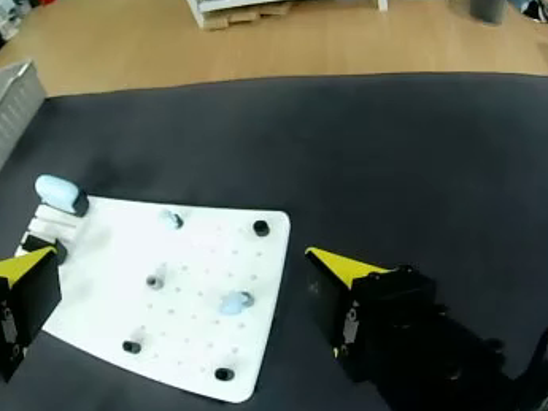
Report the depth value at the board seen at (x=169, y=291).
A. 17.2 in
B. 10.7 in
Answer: B. 10.7 in
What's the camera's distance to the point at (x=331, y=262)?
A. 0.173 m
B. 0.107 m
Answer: B. 0.107 m
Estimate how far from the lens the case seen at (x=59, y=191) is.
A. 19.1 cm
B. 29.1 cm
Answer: B. 29.1 cm
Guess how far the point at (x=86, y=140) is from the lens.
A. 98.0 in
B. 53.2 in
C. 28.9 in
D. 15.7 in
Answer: D. 15.7 in
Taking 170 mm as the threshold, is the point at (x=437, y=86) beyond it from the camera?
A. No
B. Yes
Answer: B. Yes
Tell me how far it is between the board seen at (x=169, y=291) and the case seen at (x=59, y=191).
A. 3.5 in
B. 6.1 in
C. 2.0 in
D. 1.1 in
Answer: B. 6.1 in
